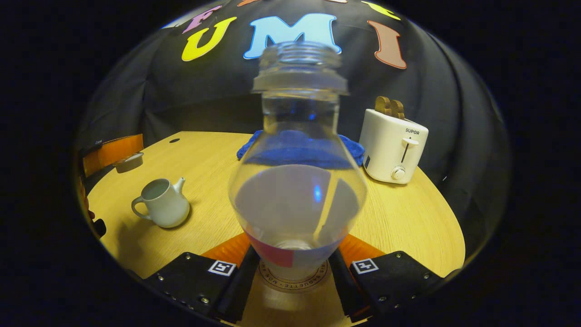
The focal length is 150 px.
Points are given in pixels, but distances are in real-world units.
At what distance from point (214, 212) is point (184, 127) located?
661 millimetres

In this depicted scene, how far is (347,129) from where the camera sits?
43.1cm

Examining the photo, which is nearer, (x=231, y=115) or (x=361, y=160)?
(x=361, y=160)

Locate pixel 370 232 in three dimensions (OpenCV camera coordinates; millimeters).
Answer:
(114, 107, 166)

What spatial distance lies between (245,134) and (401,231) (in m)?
0.570

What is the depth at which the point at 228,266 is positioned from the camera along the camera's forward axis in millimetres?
63

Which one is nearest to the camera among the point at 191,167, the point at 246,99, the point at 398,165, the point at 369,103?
the point at 398,165

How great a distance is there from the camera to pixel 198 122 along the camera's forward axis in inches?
21.58

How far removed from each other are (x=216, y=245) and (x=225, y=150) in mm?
328

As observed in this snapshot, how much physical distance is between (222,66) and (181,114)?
356mm

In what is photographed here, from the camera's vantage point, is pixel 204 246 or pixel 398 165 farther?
pixel 398 165

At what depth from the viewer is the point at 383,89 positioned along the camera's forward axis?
32.8 centimetres

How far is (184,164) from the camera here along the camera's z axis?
32.6 centimetres

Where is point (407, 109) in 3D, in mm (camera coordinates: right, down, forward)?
(394, -223, 332)

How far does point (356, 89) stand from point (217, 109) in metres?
0.520

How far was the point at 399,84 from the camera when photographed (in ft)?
0.982

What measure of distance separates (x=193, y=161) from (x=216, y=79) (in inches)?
14.93

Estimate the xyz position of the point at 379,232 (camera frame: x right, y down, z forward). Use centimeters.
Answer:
(12.9, 10.9, 16.4)

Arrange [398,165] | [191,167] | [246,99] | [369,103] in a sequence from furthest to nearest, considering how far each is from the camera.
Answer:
[246,99], [369,103], [191,167], [398,165]

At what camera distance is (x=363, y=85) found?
0.341 m

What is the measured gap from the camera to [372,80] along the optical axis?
322 millimetres

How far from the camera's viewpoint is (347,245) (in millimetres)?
99

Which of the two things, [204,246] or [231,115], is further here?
[231,115]
